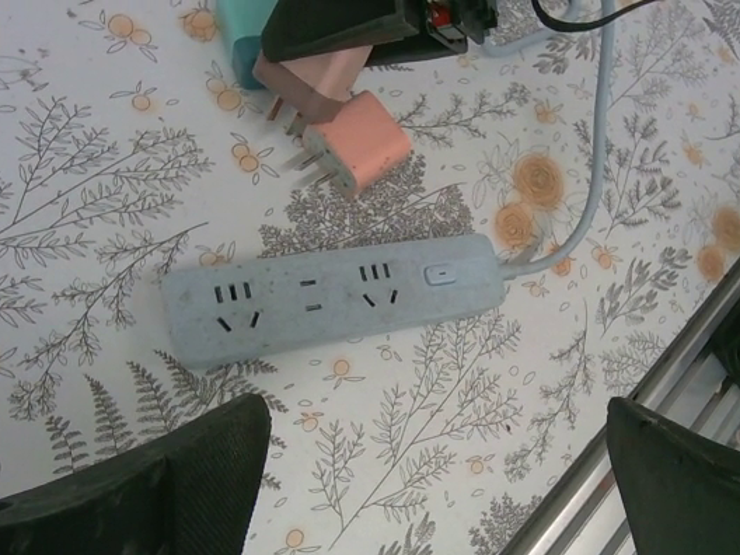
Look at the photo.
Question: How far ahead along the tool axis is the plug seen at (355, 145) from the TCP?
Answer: 183 mm

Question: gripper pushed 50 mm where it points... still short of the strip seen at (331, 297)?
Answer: Yes

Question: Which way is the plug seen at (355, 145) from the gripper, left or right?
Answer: Left

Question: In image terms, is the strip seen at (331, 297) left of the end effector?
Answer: Yes

